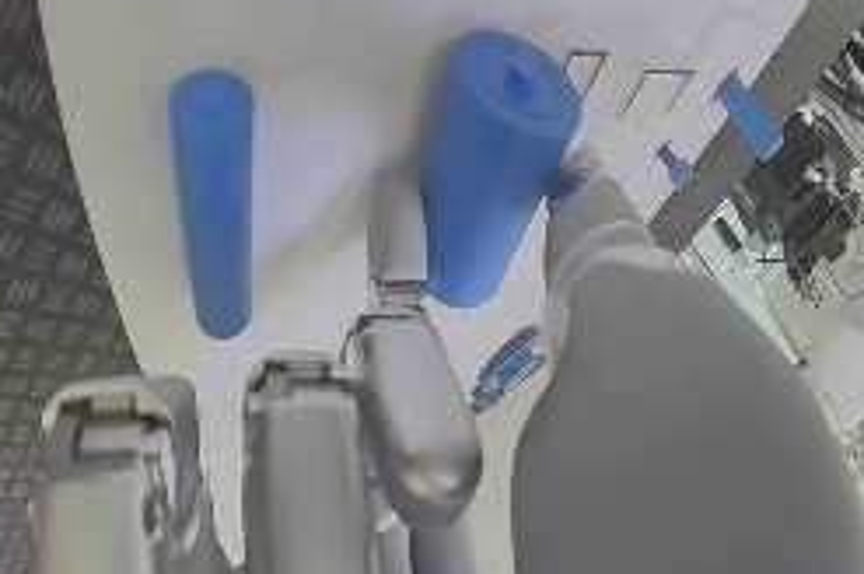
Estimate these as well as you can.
Figure out the length of the thinner blue peg. (in m) Answer: 0.047
Looking at this photo, what's the depth of the thinner blue peg? (in m) Answer: 0.071
From the blue cylinder, how far is the thinner blue peg? (in m) Answer: 0.061
